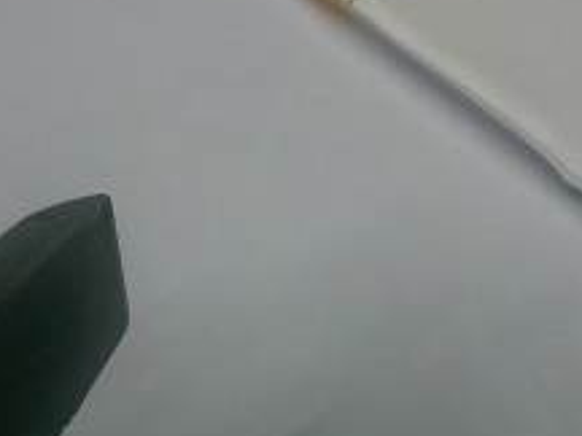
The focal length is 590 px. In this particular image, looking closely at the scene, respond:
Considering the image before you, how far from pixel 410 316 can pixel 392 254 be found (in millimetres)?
19

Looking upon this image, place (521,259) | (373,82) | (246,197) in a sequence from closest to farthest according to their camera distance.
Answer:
(521,259) < (246,197) < (373,82)

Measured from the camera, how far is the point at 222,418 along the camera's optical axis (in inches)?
4.86

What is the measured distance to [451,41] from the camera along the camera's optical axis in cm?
20.5

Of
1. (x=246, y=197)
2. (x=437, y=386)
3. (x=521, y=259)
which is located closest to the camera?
(x=437, y=386)

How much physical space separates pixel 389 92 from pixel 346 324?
91 millimetres

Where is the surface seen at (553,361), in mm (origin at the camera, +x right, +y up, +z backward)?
(59, -32, -125)

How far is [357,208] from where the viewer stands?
0.16m

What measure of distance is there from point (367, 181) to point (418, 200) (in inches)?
0.63

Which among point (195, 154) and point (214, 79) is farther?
point (214, 79)

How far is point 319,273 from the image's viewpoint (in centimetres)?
14.7

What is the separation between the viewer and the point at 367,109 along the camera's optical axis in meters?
0.19

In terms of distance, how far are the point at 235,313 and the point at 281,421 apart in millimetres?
30

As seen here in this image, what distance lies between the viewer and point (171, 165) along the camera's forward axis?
17.9cm

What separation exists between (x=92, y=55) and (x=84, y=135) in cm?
4.7

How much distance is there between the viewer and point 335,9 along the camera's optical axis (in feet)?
0.77

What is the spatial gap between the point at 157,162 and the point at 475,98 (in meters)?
0.10

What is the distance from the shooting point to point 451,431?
0.12 m

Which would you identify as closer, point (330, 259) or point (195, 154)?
point (330, 259)

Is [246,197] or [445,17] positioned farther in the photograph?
[445,17]

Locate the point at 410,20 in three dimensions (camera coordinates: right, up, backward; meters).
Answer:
(0.045, 0.074, -0.216)

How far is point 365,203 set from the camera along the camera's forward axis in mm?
162

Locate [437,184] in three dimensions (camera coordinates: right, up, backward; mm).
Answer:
(42, 10, -165)
